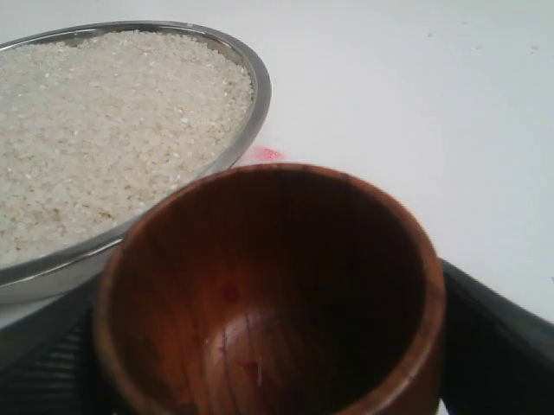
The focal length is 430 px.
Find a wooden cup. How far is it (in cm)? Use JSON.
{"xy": [278, 289], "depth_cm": 12.6}
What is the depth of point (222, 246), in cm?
11.6
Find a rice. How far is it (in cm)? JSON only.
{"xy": [112, 120], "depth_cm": 20.1}
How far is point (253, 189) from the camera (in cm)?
11.1
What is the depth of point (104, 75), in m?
0.231
